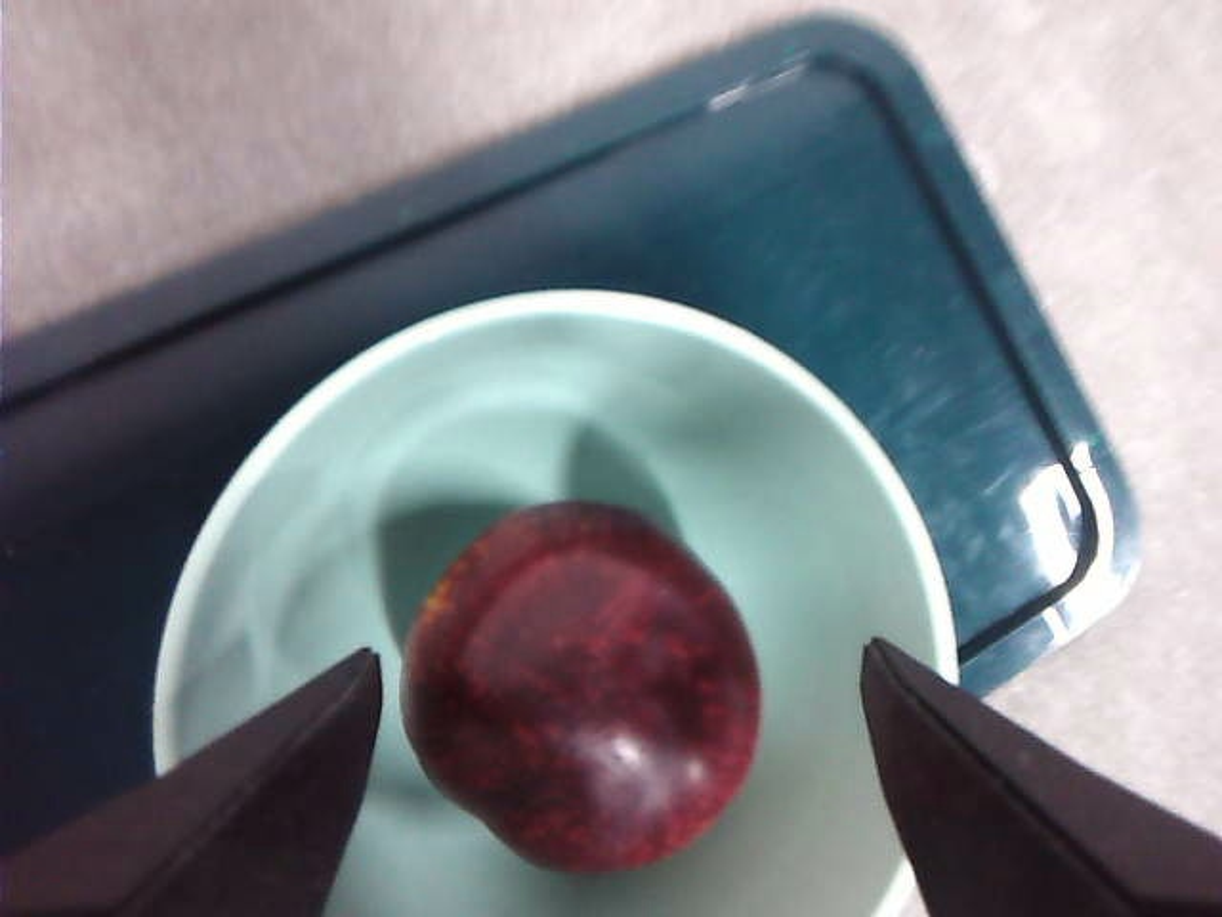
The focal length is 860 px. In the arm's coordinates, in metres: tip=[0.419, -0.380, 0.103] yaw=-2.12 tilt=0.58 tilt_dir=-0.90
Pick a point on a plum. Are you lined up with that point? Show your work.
Plum: at (583, 713)
Spot straight below the gripper: (620, 665)
Offset right in the picture ≈ -0.006 m
Offset up in the picture ≈ -0.007 m
Picture right, in the arm's axes = (cos(yaw), sin(yaw)) = (cos(-2.12), sin(-2.12)) = (-0.522, -0.853)
Picture up, in the arm's axes = (-sin(yaw), cos(yaw)) = (0.853, -0.522)
Move = offset right · picture right + offset up · picture up = -0.006 · (-0.522, -0.853) + (-0.007) · (0.853, -0.522) = (-0.003, 0.009) m
Target = tip + move = (0.419, -0.380) + (-0.003, 0.009) = (0.416, -0.371) m
Length of the move = √((-0.003)² + 0.009²) = 0.009 m
Lined up (within 0.02 m)? 0.009 < 0.02, so yes
